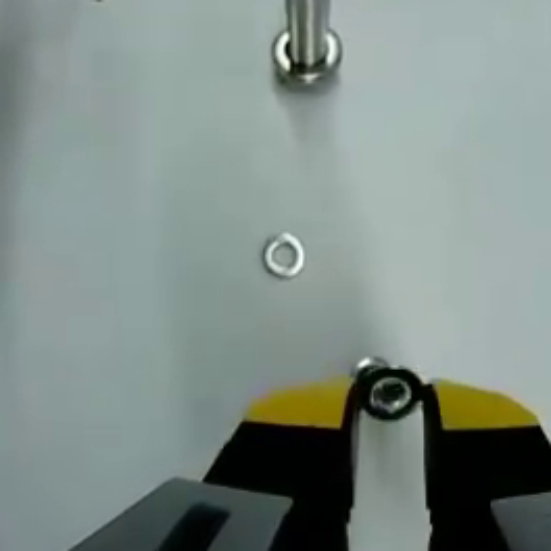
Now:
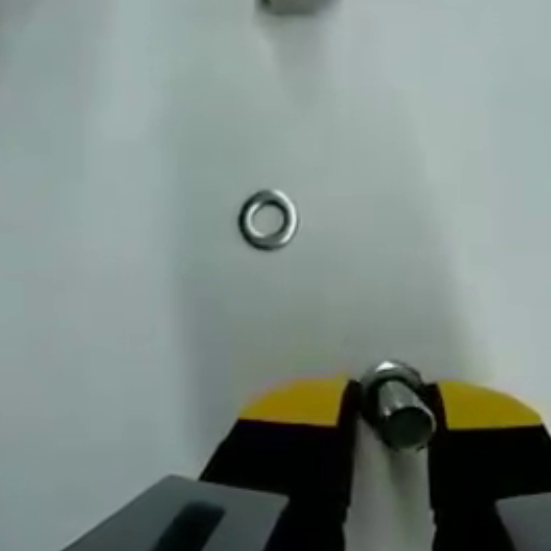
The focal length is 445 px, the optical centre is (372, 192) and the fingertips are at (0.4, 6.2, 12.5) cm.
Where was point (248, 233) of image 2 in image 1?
[268, 265]
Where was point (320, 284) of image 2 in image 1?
[324, 307]
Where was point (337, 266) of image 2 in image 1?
[339, 293]
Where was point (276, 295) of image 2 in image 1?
[286, 315]
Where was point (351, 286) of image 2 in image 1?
[345, 309]
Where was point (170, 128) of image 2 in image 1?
[201, 178]
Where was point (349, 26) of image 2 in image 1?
[352, 98]
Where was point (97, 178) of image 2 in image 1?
[137, 213]
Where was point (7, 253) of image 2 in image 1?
[51, 268]
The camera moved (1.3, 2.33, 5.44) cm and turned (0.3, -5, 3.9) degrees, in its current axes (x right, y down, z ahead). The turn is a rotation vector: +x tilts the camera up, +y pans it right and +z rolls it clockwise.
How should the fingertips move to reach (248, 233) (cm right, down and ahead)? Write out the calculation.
Same point in image 1: (268, 265)
Lens distortion: small
Corrected for the turn = (268, 265) rotated by (-0.3, 5, -3.9) degrees = (313, 272)
Parallax in x = 313 − 248 = 65 px
Pixels from centre = 313 − 372 = -59 px
Depth = (focal length × move right − pixels from centre × move ahead) / parallax = (445 × 1.3 − (-59) × 5.44) / 65 = (578.5 − (-320.96)) / 65 = 899.46 / 65 = 13.8 cm
Right of the camera ≈ -4.0 cm
Down from the camera ≈ 1.3 cm
From the fingertips = (right, down, depth) − fingertips = (-4.0, 1.3, 13.8) − (0.4, 6.2, 12.5) = (-4.4, -4.9, 1.3) cm
Between the fingers? no
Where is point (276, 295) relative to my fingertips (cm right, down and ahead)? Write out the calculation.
Same point in image 1: (286, 315)
Lens distortion: small
Corrected for the turn = (286, 315) rotated by (-0.3, 5, -3.9) degrees = (334, 320)
Parallax in x = 334 − 276 = 58 px
Pixels from centre = 334 − 372 = -38 px
Depth = (focal length × move right − pixels from centre × move ahead) / parallax = (445 × 1.3 − (-38) × 5.44) / 58 = (578.5 − (-206.72)) / 58 = 785.22 / 58 = 13.5 cm
Right of the camera = (x − centre x) × depth / focal length = (276 − 372) × 13.5 / 445 = -2.9 cm
Down from the camera = (y − centre y) × depth / focal length = (295 − 192) × 13.5 / 445 = 3.1 cm
From the fingertips = (right, down, depth) − fingertips = (-2.9, 3.1, 13.5) − (0.4, 6.2, 12.5) = (-3.3, -3.1, 1.0) cm
Between the fingers? no
